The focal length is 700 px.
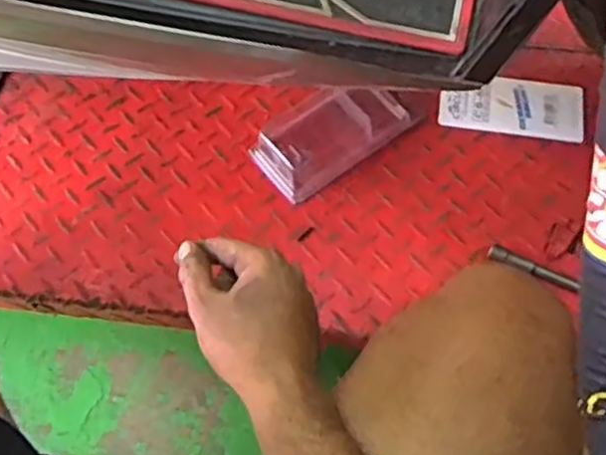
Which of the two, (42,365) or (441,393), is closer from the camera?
(441,393)

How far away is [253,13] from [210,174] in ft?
0.981

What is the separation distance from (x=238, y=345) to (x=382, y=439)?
106mm

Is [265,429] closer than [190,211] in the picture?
Yes

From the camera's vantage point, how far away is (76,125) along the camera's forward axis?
0.754m

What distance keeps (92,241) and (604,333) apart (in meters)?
0.542

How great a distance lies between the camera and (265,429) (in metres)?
0.407

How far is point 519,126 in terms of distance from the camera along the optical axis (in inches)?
29.44

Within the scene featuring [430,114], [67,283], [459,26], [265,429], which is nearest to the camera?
[265,429]

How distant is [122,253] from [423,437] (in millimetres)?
372

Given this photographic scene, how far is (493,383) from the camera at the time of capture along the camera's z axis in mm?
443

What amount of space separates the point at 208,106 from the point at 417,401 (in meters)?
0.430

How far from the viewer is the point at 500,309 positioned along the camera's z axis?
0.493 m

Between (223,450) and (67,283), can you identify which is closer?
(67,283)

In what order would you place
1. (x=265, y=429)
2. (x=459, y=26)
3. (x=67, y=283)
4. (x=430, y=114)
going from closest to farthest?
(x=265, y=429) < (x=459, y=26) < (x=67, y=283) < (x=430, y=114)

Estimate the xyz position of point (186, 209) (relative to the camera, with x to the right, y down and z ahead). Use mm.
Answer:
(-118, -18, 708)

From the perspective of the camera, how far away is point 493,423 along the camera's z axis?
0.424 meters

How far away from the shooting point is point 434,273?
2.231 feet

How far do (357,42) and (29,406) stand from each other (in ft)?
1.882

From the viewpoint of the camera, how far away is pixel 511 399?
434mm

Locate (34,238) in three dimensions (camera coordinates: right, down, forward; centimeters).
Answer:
(-26.9, 1.1, 69.8)

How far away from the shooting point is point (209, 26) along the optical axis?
0.442 metres

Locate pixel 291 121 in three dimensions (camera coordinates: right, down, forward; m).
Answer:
(-0.013, -0.108, 0.730)
